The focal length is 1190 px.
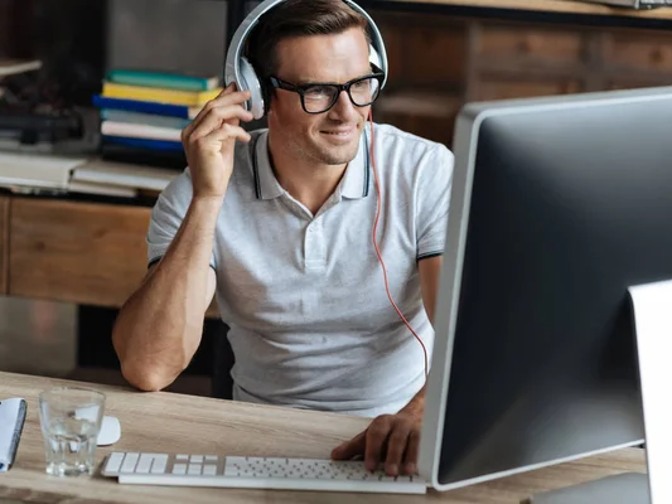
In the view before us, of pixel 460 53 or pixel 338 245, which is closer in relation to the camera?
pixel 338 245

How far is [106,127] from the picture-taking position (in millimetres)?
2892

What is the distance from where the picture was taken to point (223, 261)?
1900 millimetres

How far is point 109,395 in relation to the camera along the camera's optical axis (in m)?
1.61

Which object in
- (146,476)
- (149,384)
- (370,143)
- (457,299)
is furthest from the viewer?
(370,143)

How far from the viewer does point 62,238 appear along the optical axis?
9.50 feet

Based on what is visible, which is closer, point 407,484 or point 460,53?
point 407,484

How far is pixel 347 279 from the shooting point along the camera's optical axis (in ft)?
6.19

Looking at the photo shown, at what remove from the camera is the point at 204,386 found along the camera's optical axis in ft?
10.5

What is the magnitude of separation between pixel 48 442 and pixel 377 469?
1.23 feet

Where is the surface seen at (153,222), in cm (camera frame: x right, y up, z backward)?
(-29, 5, -191)

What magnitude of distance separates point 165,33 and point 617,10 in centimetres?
121

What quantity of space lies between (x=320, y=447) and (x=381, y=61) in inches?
27.2

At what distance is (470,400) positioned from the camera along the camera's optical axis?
3.66 ft

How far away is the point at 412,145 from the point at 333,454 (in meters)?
0.69

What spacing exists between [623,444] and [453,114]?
179 cm

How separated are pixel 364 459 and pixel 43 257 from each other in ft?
5.57

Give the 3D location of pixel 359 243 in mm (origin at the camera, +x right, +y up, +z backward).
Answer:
(38, 13, -1896)

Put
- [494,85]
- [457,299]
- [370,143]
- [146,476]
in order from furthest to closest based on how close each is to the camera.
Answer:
[494,85], [370,143], [146,476], [457,299]

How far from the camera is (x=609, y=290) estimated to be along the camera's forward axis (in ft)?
3.79

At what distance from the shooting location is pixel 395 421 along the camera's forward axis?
1.40 meters

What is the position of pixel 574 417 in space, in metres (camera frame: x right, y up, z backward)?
(0.24, -0.17, -1.20)

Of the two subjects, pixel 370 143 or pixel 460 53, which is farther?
pixel 460 53
